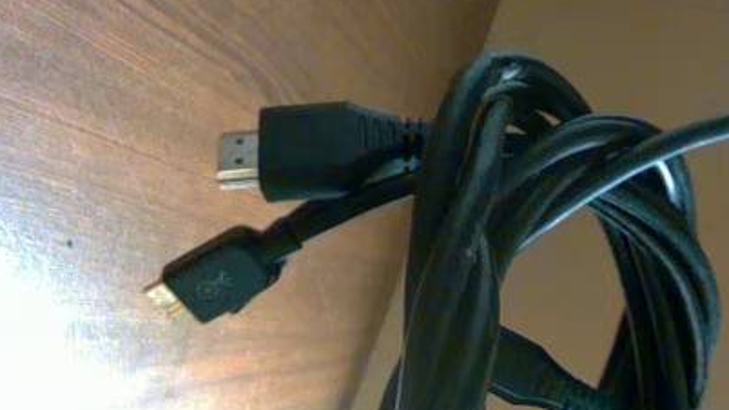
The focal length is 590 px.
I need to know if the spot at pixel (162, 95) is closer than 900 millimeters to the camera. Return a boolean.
true

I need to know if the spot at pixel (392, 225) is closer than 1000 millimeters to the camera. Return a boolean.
true

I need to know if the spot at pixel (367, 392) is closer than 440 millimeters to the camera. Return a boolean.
false

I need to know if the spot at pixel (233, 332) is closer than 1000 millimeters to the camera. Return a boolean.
true

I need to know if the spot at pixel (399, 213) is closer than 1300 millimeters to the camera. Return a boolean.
true

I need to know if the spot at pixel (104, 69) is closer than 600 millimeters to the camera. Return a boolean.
true

